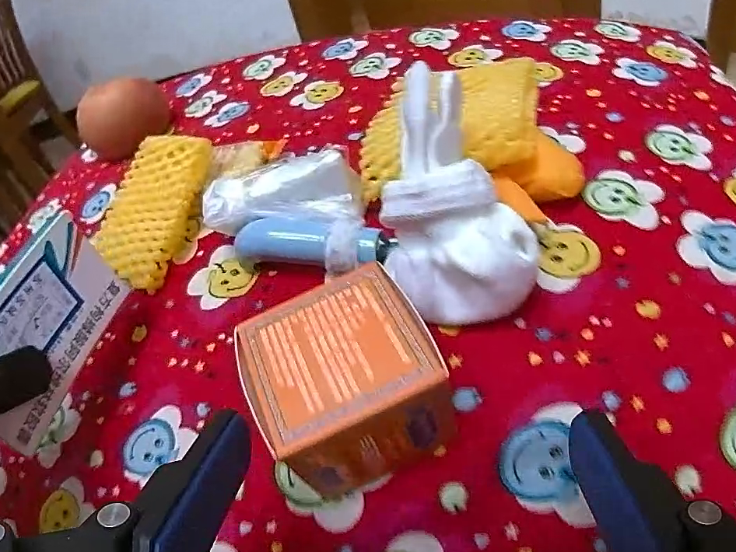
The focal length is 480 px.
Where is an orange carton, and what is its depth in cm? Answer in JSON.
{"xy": [338, 368], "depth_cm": 11.8}
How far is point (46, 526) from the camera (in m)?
0.14
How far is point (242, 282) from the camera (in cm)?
20.8
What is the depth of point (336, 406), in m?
0.11
